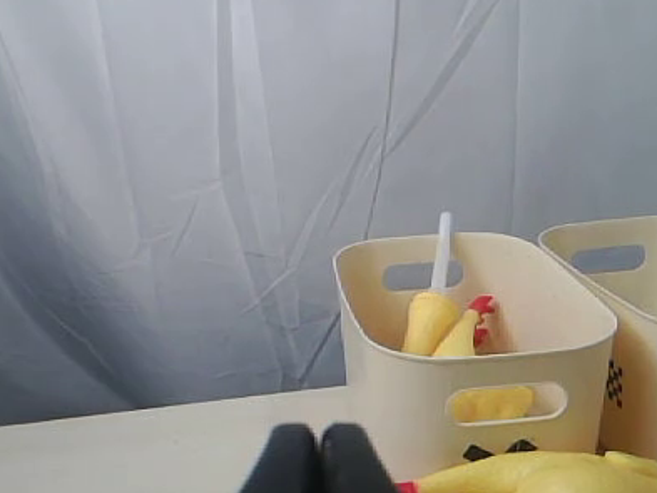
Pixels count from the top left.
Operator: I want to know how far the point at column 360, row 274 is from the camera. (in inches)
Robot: I'd estimate 29.0 in.
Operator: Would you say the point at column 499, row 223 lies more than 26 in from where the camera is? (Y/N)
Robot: Y
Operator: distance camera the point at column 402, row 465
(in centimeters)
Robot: About 56.3 cm.
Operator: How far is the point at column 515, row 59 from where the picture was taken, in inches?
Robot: The depth is 33.6 in.
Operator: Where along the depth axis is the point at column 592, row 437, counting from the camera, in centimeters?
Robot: Estimated at 56.9 cm.
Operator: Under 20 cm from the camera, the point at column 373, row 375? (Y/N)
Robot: N
